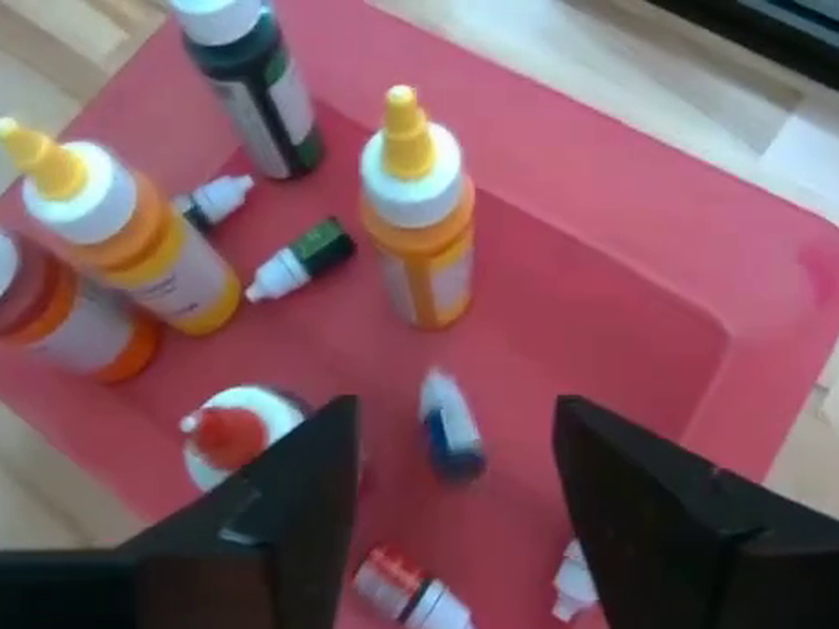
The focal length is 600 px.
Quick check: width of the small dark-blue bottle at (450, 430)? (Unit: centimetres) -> The width across the small dark-blue bottle at (450, 430) works out to 1.8 centimetres.
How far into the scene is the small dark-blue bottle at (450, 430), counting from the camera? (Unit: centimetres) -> The depth of the small dark-blue bottle at (450, 430) is 21.9 centimetres.
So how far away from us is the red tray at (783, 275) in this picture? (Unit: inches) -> The camera sees the red tray at (783, 275) at a depth of 8.1 inches.
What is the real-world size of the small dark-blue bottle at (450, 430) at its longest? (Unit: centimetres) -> End to end, the small dark-blue bottle at (450, 430) spans about 4.3 centimetres.
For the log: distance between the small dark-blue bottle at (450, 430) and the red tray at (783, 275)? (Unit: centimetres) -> Going straight from the small dark-blue bottle at (450, 430) to the red tray at (783, 275) covers 12.9 centimetres.
